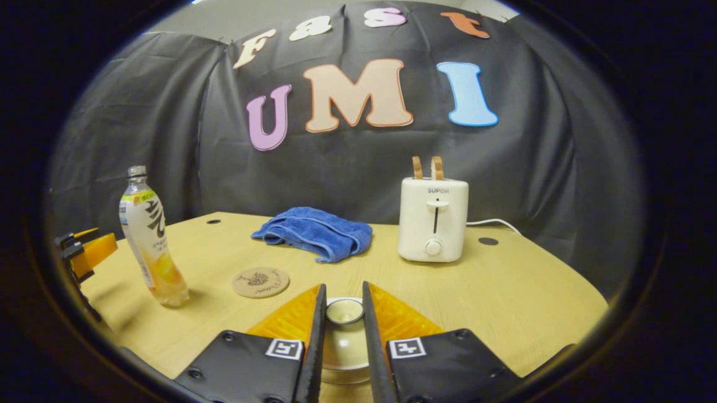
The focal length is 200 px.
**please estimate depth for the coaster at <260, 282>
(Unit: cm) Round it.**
26 cm

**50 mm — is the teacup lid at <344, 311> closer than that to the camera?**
No

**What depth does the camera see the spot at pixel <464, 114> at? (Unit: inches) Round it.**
22 in

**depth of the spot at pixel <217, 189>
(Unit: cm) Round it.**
83 cm

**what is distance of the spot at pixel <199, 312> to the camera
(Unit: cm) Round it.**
16 cm

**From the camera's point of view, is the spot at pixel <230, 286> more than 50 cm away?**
No

